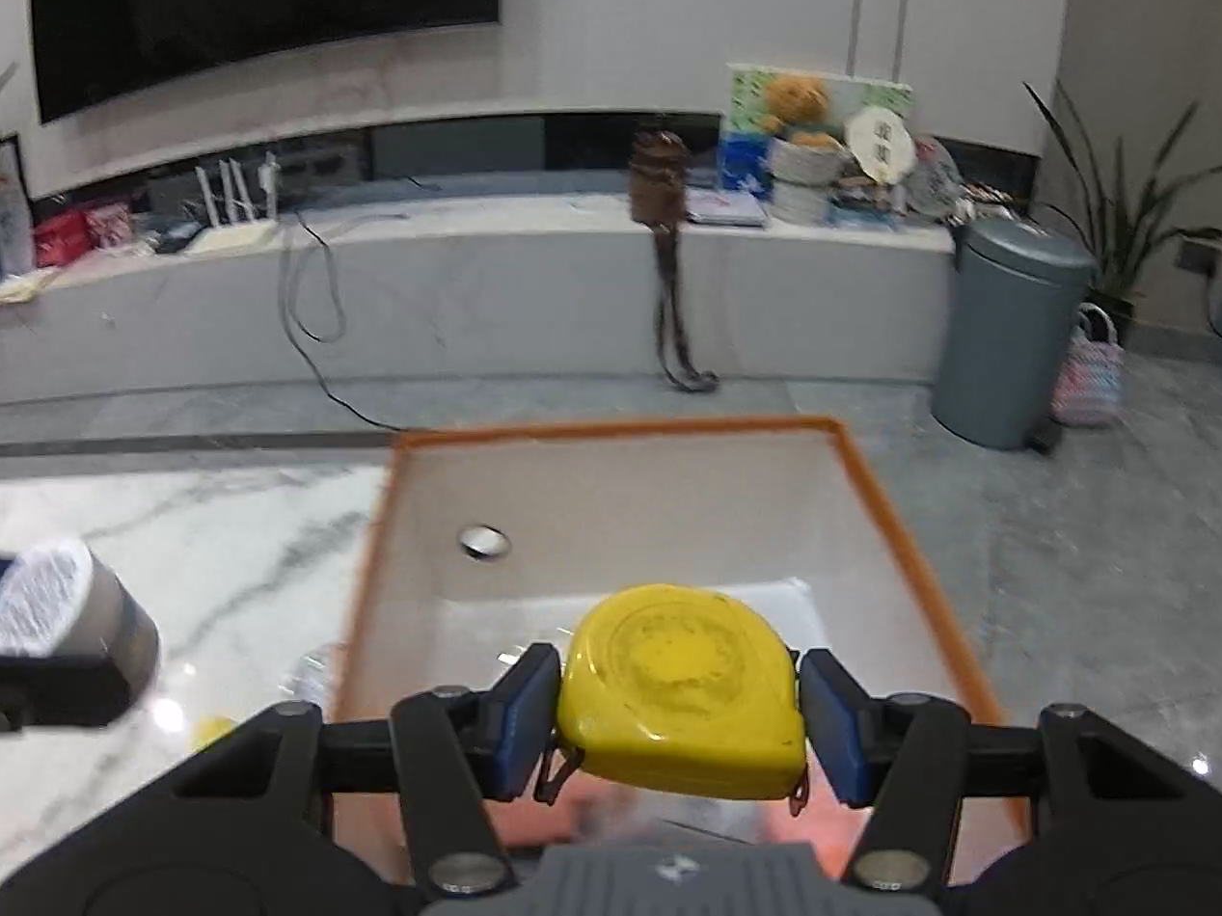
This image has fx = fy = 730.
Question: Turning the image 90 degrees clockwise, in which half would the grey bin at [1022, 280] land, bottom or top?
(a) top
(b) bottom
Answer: b

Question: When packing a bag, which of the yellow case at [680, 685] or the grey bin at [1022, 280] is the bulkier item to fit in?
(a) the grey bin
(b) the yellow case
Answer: a

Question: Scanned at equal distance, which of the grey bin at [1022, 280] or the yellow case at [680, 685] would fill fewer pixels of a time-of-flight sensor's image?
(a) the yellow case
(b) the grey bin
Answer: a

